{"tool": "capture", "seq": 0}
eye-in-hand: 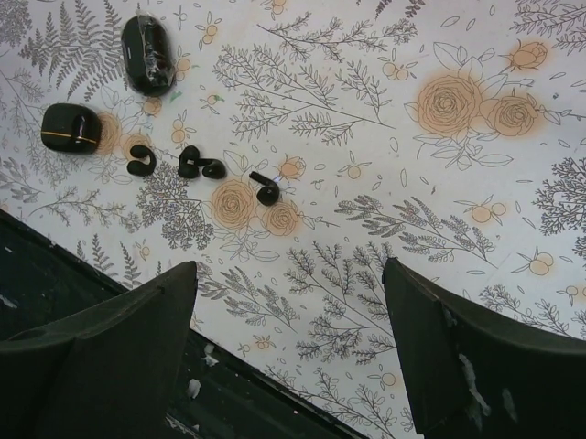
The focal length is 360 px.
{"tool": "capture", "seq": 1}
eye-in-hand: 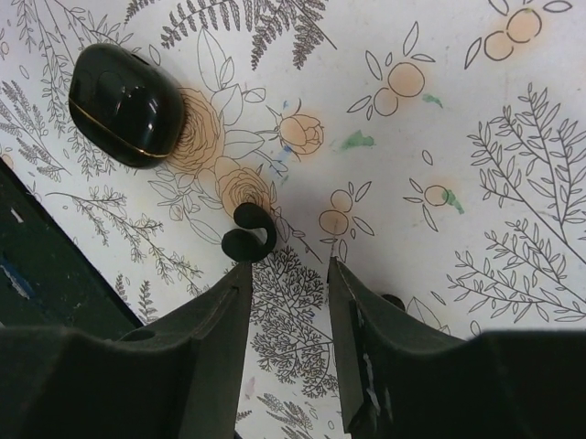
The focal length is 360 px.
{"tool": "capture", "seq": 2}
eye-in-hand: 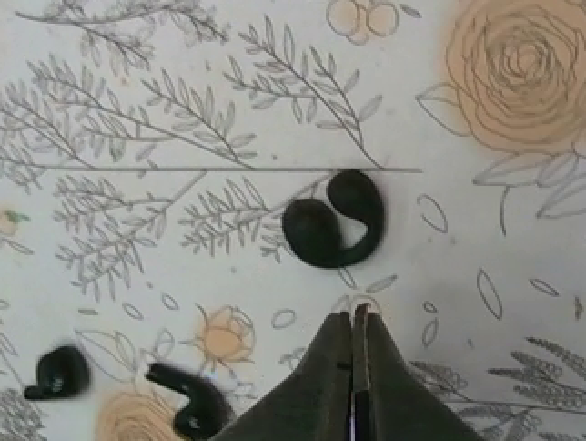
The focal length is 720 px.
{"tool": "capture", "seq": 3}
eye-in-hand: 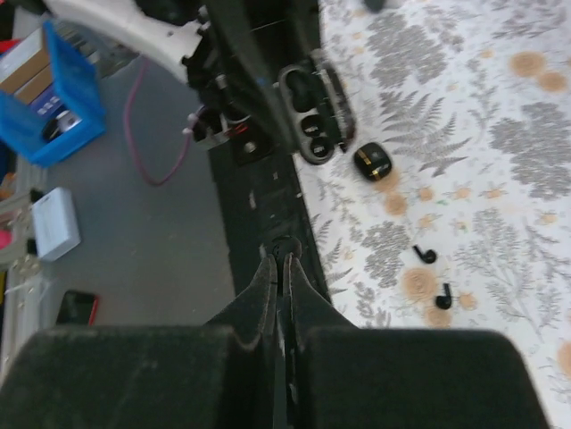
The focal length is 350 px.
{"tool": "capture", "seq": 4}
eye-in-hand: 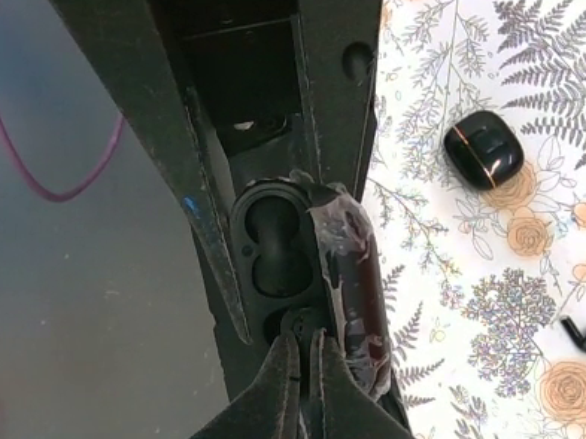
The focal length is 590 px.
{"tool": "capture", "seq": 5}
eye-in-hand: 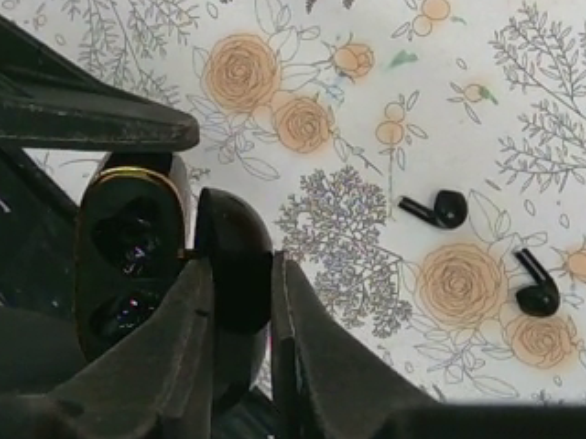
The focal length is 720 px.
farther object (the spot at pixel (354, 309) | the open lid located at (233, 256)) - the spot at pixel (354, 309)
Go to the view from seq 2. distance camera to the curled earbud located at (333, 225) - 18.6 cm
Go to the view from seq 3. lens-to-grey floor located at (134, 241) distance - 59.0 cm
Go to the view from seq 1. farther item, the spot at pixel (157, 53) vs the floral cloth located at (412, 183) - the spot at pixel (157, 53)
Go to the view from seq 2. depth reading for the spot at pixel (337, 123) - 18.7 cm
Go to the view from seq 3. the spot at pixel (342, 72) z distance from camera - 55.1 cm
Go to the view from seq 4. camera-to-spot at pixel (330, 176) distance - 15.9 cm
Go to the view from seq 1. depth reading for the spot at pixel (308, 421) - 19.2 cm
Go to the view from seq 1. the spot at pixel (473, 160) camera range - 12.6 cm
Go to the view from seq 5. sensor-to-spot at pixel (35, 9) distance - 38.5 cm
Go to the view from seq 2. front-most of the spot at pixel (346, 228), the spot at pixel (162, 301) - the spot at pixel (346, 228)
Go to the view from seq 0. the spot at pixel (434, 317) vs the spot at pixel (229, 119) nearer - the spot at pixel (434, 317)
